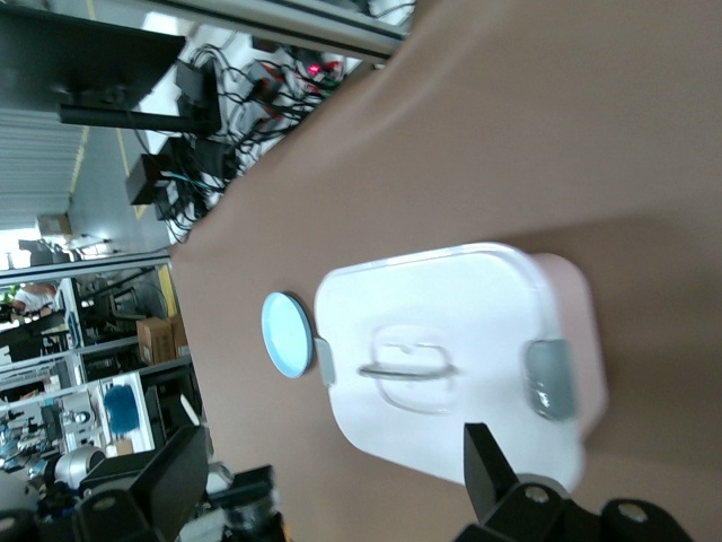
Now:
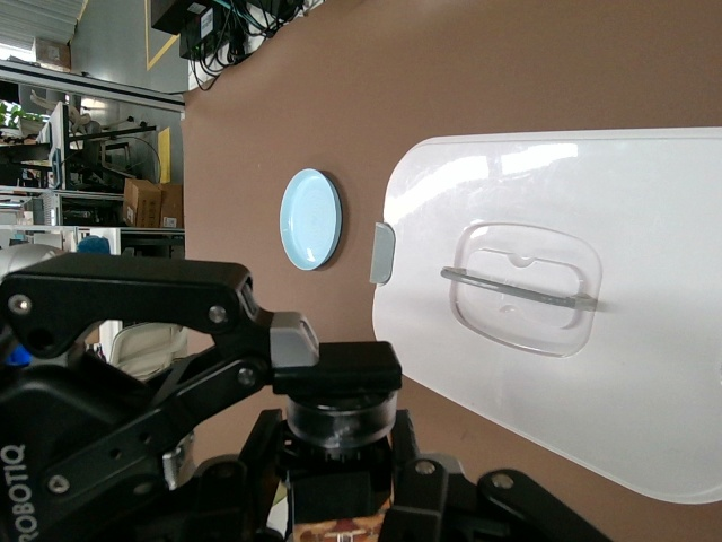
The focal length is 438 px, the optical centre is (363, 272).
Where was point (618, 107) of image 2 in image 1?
[464, 208]
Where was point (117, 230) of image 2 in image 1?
[137, 374]
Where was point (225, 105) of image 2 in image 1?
[201, 251]
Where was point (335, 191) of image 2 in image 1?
[299, 306]
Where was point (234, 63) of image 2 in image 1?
[200, 218]
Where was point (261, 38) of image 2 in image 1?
[216, 195]
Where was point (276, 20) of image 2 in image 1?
[223, 181]
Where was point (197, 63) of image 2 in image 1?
[172, 222]
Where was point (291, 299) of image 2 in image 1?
[291, 404]
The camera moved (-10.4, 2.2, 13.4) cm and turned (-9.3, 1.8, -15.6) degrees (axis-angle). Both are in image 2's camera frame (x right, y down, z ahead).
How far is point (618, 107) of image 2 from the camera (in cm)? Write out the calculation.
Match in image 1: (464, 208)
Lens distortion: small
Corrected for the turn = (464, 208) rotated by (9.3, -1.8, 15.6) degrees = (476, 164)
Parallax in x = 476 - 618 = -142 px
Pixels from centre = 476 - 363 = 113 px
Depth = (focal length * move right - pixels from centre * move ahead) / parallax = (438 * (-10.4) - 113 * 13.4) / (-142) = (-4555.2 - 1514.2) / (-142) = -6069.4 / (-142) = 42.7 cm
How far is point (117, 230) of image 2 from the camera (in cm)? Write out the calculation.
Match in image 1: (137, 374)
Lens distortion: small
Corrected for the turn = (137, 374) rotated by (9.3, -1.8, 15.6) degrees = (113, 237)
Parallax in y = 237 - 230 = 7 px, too small to triangulate
Depth by eye ≈ 222.7 cm
